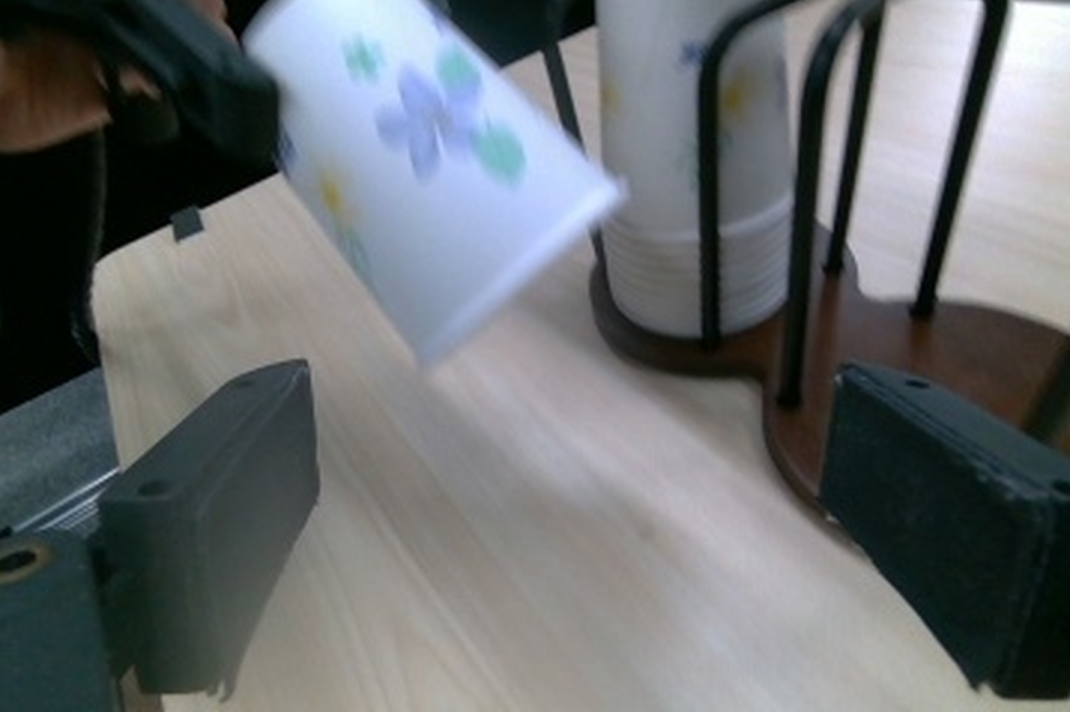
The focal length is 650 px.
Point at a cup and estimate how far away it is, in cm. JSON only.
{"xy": [446, 183], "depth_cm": 13.8}
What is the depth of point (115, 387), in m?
0.331
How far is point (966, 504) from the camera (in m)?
0.062
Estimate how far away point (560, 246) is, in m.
0.135
